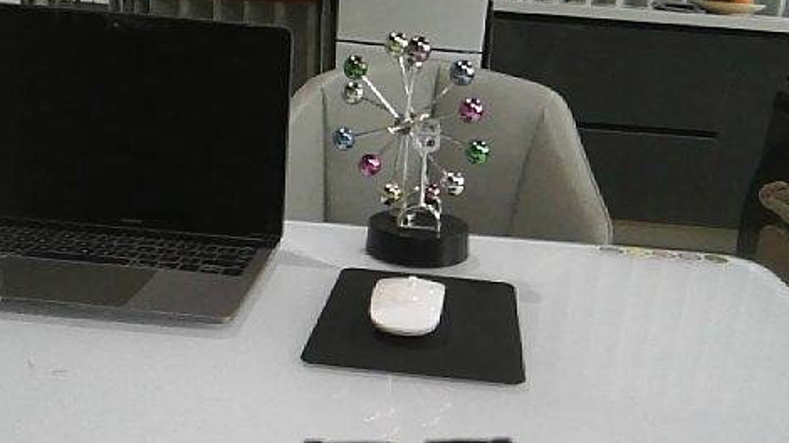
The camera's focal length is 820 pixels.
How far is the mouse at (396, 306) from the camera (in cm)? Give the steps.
Physical span: about 5.6 cm
Edges: (370, 306), (442, 306)
Span in pixels = 442 - 370 = 72 px
Depth = focal length * physical span / span in pixels = 820 * 5.6 / 72 = 63.8 cm
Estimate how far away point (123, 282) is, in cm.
68.6
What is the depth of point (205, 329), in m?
0.629
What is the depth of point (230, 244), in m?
0.794
